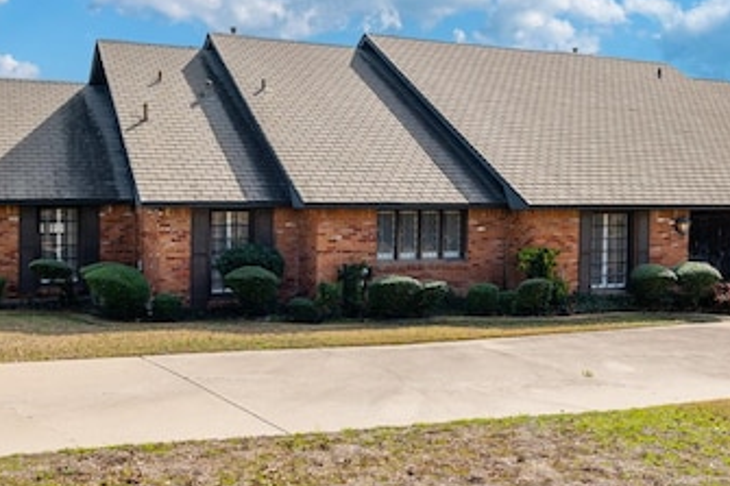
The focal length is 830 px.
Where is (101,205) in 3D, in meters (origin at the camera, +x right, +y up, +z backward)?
(-5.80, 0.82, -17.70)

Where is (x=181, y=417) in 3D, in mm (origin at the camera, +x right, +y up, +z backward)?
(-1864, -1764, -8316)

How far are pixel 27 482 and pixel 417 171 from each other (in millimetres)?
13506

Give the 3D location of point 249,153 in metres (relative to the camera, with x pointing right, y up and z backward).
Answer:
(-2.63, 2.03, -18.47)

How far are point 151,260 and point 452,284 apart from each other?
6.50m

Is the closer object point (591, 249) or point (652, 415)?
point (652, 415)

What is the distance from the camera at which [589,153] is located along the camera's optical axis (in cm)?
2070

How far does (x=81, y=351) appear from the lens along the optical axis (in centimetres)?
1158

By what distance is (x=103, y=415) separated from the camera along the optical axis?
8285mm

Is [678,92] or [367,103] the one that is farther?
[678,92]

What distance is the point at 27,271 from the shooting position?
674 inches

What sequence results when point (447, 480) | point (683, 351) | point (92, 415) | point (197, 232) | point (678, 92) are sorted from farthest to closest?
1. point (678, 92)
2. point (197, 232)
3. point (683, 351)
4. point (92, 415)
5. point (447, 480)

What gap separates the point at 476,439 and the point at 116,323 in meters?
9.32

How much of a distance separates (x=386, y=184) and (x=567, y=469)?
37.0ft

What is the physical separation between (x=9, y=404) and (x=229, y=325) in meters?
6.83

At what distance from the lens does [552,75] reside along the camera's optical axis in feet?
81.2

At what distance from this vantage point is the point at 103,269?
616 inches

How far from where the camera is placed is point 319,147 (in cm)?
1850

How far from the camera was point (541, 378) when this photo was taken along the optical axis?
11.0 metres

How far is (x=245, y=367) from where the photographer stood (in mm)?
10956

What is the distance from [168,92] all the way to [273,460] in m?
14.9

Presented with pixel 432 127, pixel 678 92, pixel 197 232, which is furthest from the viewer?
pixel 678 92

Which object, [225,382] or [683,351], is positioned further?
[683,351]
